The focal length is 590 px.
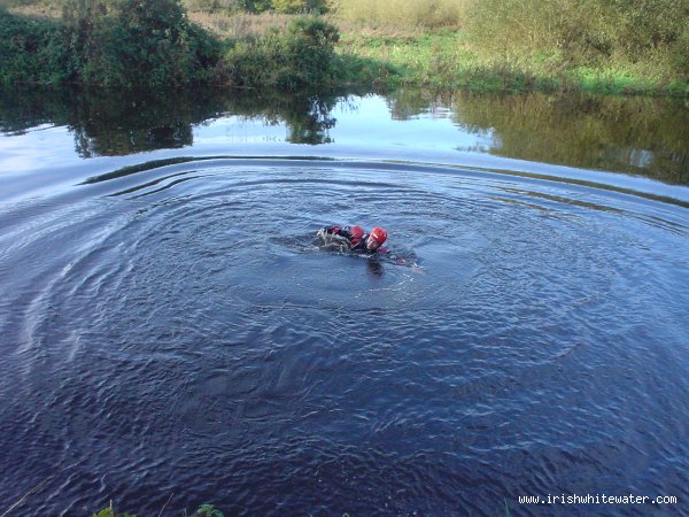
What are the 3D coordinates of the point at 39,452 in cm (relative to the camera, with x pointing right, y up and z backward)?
(-378, -240, -727)

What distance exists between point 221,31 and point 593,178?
96.4 ft

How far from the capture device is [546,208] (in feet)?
50.7

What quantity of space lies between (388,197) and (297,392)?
28.1 feet

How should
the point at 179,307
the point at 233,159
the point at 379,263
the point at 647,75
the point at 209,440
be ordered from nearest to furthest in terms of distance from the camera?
the point at 209,440, the point at 179,307, the point at 379,263, the point at 233,159, the point at 647,75

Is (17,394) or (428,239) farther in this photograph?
(428,239)

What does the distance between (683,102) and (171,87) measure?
2895 cm

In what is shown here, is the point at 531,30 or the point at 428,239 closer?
the point at 428,239

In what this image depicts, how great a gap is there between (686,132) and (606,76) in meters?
10.9

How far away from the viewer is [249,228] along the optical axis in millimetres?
13547

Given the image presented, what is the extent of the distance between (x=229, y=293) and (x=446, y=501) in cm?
560

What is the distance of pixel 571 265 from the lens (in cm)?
1217

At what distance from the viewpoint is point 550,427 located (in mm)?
7938

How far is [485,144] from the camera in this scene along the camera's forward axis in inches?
877

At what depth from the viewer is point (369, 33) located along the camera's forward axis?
47906 millimetres

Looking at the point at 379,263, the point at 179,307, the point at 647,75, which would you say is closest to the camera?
the point at 179,307

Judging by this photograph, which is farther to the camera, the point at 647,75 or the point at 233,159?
the point at 647,75

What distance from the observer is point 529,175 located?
725 inches

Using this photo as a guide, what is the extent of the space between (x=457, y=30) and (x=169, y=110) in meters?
35.3

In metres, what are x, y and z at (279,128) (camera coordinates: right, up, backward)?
(-2.71, 5.45, -24.50)

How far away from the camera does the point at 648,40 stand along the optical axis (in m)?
36.6

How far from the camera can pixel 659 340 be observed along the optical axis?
9867 mm

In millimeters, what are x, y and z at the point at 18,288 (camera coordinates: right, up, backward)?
(-6015, -562, -10820)
